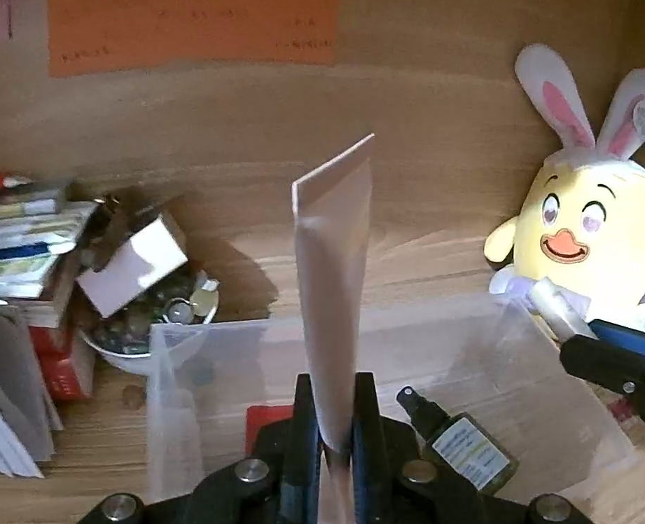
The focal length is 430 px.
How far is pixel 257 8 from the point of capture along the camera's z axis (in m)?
0.262

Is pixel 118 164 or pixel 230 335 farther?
pixel 118 164

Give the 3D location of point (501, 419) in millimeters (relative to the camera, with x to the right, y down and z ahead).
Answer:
(137, 121, 295)

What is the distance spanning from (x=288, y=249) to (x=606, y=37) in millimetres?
395

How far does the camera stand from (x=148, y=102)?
0.277 metres

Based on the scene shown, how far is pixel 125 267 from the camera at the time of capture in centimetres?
25.9

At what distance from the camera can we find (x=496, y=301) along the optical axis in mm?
307

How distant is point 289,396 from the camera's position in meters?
0.300

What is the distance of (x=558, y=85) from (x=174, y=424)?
1.312 ft

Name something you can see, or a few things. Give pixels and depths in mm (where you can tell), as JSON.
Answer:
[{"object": "beige squeeze tube", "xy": [335, 274]}, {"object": "small dark spray bottle", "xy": [468, 446], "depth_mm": 229}, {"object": "small box", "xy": [135, 264], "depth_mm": 261}, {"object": "clear plastic bin", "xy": [536, 398]}]

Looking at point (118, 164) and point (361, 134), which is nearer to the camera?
point (118, 164)

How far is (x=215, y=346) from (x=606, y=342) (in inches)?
8.57

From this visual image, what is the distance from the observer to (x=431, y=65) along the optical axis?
1.047 feet

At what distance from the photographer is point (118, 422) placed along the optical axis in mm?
269

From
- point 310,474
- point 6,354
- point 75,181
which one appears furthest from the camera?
point 75,181

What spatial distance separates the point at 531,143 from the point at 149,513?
0.434 meters

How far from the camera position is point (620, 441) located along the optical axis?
0.194 m

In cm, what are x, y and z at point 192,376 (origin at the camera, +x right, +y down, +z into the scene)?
(-8.7, 7.5, 27.0)
